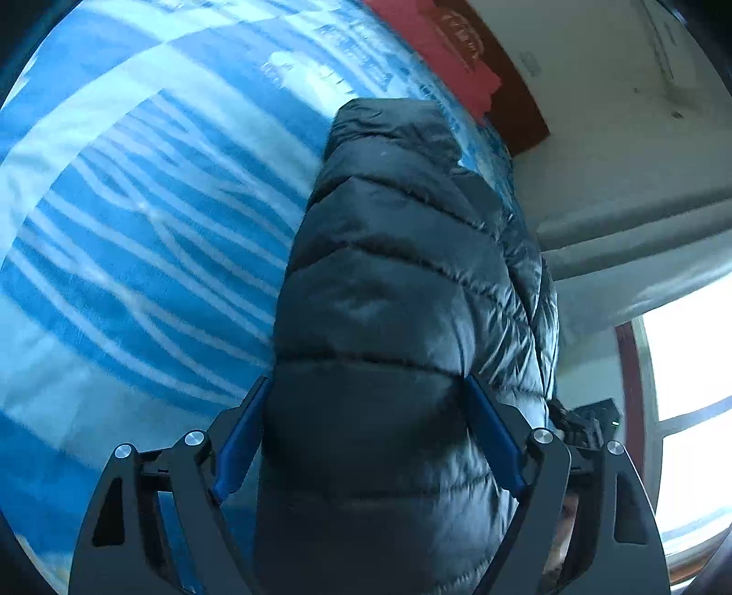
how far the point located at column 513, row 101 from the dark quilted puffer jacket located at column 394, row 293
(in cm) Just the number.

173.4

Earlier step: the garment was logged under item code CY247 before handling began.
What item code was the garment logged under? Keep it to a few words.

CY247

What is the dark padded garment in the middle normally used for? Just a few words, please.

Keeping warm outdoors

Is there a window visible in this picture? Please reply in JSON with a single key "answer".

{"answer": "yes"}

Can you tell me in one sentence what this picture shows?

A gripper with blue-padded fingers is positioned at a dark quilted puffer jacket lying on a blue patterned cloth, with a bright window off to the right.

